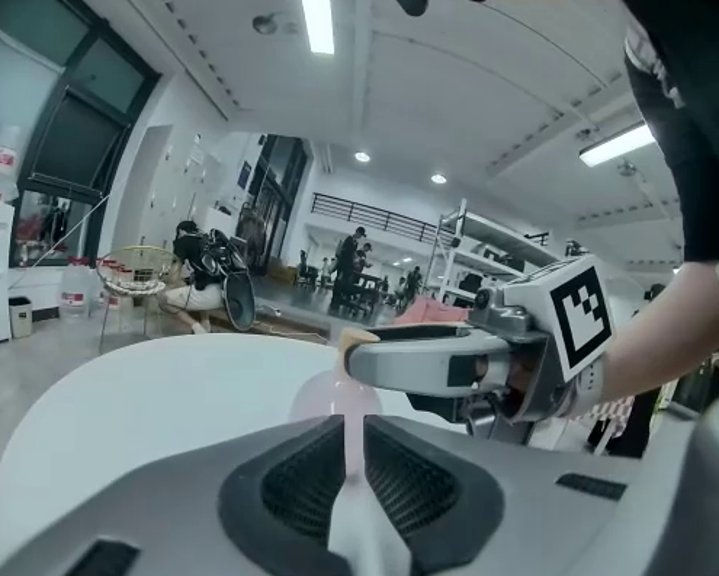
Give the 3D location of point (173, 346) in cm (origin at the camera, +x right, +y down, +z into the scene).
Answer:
(-25.5, 7.5, 23.9)

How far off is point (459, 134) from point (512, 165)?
757mm

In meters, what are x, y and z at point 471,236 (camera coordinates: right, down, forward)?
(1.504, -0.716, 2.772)

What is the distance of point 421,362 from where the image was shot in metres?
0.127

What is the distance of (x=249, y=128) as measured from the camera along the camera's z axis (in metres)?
2.740

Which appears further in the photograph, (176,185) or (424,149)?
(424,149)

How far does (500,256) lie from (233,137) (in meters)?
4.253

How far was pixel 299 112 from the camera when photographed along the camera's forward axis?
8.351 ft

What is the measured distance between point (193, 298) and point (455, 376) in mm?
1851

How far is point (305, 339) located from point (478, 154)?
10.729 feet

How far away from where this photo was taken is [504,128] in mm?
1950

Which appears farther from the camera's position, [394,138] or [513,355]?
[394,138]

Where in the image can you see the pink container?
[324, 394]

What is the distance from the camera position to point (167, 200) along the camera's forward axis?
1.669 metres

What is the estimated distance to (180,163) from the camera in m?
1.678

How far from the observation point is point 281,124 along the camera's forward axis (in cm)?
270.2

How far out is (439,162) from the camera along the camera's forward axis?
3.071 metres

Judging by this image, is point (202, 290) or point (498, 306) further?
point (202, 290)
